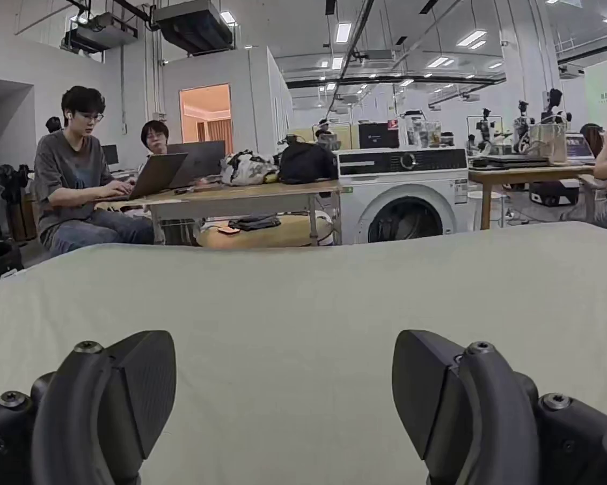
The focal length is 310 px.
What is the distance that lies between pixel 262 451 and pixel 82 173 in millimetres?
1522

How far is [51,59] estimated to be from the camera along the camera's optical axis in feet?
10.169

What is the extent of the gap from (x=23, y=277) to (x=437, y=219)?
1568mm

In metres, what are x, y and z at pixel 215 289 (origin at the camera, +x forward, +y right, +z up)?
(0.695, -0.204, -0.113)

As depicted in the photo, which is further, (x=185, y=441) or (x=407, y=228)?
(x=407, y=228)

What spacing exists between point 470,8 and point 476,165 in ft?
23.875

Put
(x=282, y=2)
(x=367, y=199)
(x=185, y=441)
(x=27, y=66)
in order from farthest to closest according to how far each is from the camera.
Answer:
1. (x=282, y=2)
2. (x=27, y=66)
3. (x=367, y=199)
4. (x=185, y=441)

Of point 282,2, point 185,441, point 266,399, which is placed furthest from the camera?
point 282,2

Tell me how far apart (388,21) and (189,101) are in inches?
234.11

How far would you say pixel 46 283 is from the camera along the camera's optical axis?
64.6 cm

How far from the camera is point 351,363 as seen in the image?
0.420 m

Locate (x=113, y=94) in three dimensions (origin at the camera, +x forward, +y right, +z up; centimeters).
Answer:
(465.3, -368.1, 277.3)

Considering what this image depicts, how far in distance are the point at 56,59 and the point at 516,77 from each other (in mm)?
8610

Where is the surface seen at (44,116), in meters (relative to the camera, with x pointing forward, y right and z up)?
(3.188, -3.893, 1.752)

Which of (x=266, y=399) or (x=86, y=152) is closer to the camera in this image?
(x=266, y=399)

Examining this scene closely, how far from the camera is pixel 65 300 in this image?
572mm

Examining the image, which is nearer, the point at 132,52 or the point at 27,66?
the point at 27,66

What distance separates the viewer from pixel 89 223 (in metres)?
1.307

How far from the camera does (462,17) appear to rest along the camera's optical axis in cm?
563.2

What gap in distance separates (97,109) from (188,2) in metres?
4.162

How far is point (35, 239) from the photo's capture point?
3.188 metres

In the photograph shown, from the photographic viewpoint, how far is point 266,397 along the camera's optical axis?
360mm

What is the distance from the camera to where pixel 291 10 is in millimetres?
6383
